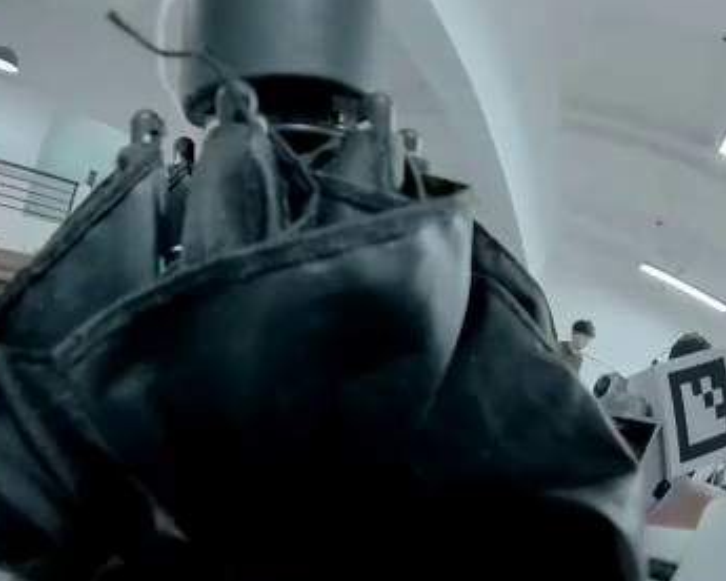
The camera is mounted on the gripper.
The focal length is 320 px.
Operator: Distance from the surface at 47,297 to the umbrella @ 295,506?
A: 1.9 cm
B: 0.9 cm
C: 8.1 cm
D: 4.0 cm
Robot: C
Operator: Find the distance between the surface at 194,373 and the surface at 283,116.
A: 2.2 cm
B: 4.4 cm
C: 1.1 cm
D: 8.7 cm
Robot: D
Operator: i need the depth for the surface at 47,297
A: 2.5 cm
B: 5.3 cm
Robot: B
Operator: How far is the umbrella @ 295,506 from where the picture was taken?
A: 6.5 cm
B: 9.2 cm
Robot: A
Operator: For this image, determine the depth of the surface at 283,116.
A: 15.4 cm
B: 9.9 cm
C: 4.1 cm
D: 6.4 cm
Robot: B
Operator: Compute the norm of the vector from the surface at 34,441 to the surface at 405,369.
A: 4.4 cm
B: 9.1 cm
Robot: B
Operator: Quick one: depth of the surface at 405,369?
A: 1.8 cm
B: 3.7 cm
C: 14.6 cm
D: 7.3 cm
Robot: D
